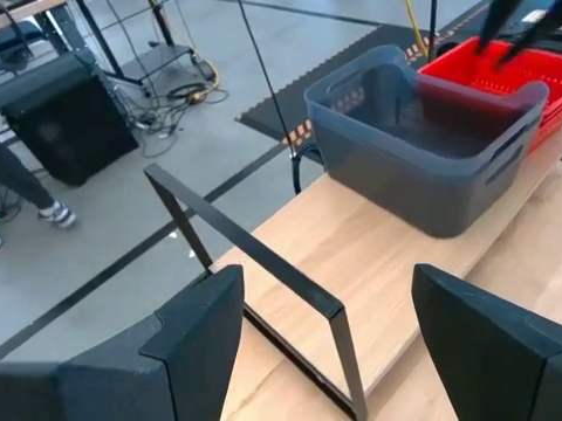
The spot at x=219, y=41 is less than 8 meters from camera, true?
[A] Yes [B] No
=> A
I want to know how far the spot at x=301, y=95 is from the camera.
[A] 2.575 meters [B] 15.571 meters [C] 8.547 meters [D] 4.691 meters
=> A
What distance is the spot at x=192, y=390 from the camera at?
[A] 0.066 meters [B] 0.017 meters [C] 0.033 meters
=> A
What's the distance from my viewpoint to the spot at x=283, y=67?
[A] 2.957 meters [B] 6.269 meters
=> A
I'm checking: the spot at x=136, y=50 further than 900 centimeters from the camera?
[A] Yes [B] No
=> B
